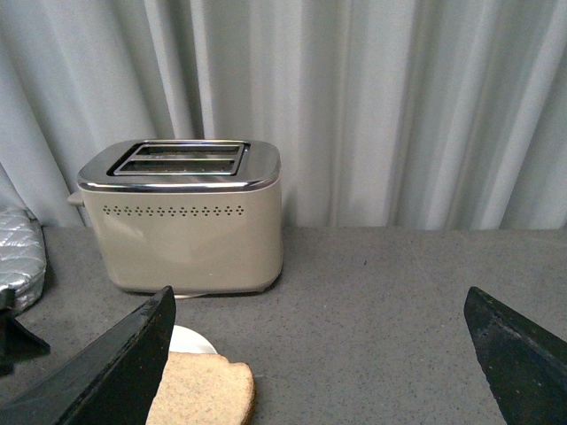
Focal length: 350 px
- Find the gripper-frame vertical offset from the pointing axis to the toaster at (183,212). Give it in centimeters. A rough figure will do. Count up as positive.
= -14
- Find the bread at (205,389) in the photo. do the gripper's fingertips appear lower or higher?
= higher
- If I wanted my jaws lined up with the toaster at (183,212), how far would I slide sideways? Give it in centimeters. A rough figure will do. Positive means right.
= -13
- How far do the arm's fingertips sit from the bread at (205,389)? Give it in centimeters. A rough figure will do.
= 30
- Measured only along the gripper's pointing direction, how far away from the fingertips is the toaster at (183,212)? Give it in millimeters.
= 290
